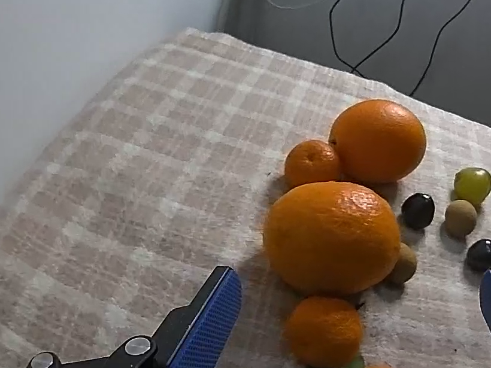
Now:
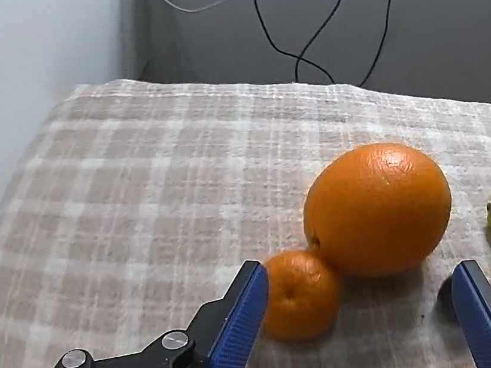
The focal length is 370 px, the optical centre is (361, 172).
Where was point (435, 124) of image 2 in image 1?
[438, 124]
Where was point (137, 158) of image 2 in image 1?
[228, 81]
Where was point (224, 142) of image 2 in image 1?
[289, 89]
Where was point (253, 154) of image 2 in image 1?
[307, 101]
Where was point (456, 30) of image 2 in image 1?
[487, 78]
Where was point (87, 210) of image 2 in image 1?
[187, 97]
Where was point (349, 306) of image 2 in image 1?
hidden
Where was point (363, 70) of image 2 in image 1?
hidden
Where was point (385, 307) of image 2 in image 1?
hidden
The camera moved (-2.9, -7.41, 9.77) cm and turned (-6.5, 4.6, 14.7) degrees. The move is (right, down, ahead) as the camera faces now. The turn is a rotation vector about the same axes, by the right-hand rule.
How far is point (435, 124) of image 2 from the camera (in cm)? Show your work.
In image 1: (438, 124)
Lens distortion: small
Corrected for the turn = (438, 124) rotated by (6.5, -4.6, -14.7) degrees = (389, 67)
Disparity in y = 67 - 124 = -57 px
Pixels from centre = 67 - 172 = -105 px
Depth = (focal length · move down - pixels from centre · move ahead) / disparity = (370 · (-7.41) - (-105) · 9.77) / (-57) = (-2741.7 - (-1025.85)) / (-57) = -1715.85 / (-57) = 30.1 cm
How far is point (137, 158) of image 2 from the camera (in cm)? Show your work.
In image 1: (228, 81)
Lens distortion: too large to triangulate
Depth by eye ≈ 20.4 cm
